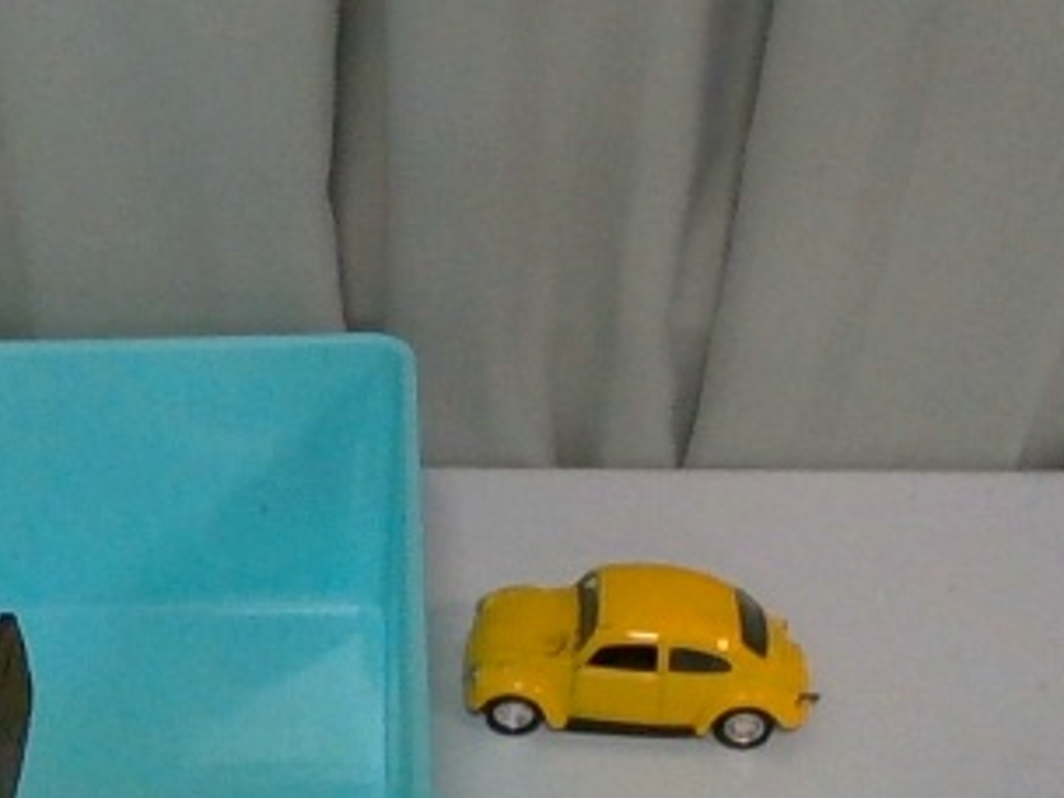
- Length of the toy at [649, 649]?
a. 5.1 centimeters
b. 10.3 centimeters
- b. 10.3 centimeters
